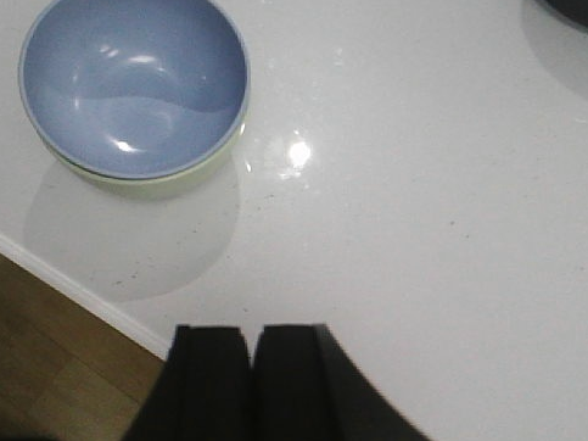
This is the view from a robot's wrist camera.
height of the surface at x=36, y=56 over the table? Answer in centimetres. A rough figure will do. 7
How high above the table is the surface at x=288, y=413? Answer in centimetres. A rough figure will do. 26
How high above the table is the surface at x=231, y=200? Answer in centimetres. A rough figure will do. 0
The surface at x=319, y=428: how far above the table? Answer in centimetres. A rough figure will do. 26
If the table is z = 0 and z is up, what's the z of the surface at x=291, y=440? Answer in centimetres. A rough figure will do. 26
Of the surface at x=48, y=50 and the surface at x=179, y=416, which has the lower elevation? surface at x=48, y=50
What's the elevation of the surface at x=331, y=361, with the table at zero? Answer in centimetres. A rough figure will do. 25
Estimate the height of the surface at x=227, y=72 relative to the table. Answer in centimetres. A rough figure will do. 5
